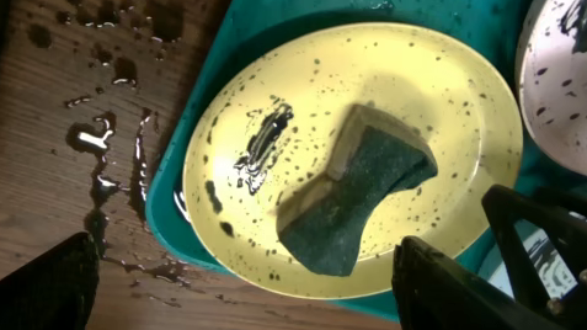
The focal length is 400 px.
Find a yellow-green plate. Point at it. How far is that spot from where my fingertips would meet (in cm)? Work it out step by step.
Where the fingertips would meet: pixel (242, 255), depth: about 9.5 cm
Yellow-green plate: pixel (396, 68), depth: about 20.5 cm
Forward = object depth - fingertip depth = 20.5 - 9.5 = 11.0 cm
Right of the fingertips: about 7.8 cm
Down from the fingertips: about -5.7 cm
Total distance = sqrt(forward^2 + right^2 + down^2) = sqrt(11.0^2 + 7.8^2 + (-5.7)^2) = 14.6 cm
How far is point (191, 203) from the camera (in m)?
0.223
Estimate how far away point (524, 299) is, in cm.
19.1
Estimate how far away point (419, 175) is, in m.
0.203
